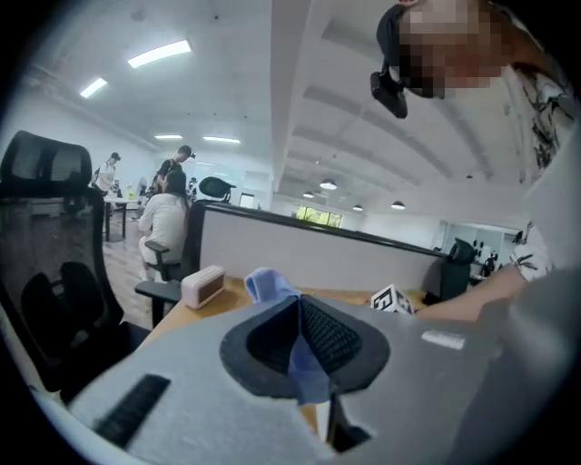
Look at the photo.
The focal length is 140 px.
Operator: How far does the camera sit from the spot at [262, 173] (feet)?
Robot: The spot at [262, 173] sits about 15.1 ft away.
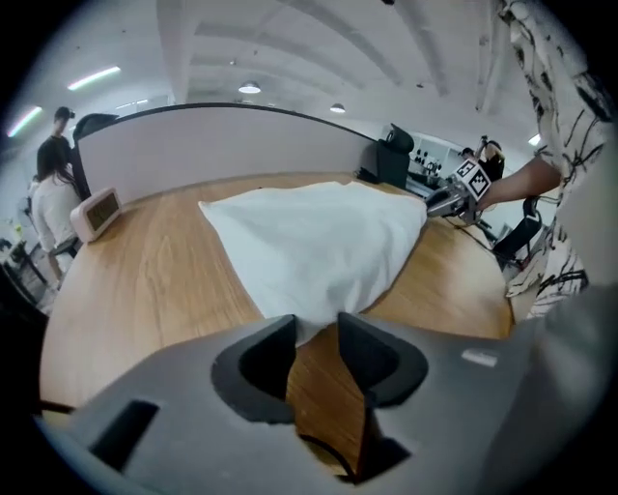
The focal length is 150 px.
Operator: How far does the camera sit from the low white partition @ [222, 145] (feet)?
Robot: The low white partition @ [222, 145] sits about 1.2 ft away.
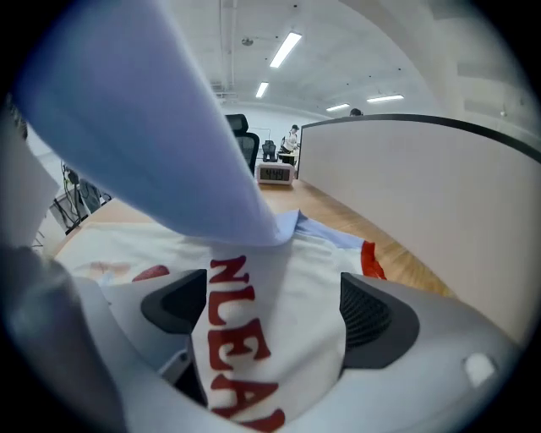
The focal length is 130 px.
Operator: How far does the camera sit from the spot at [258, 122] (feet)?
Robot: The spot at [258, 122] sits about 15.1 ft away.
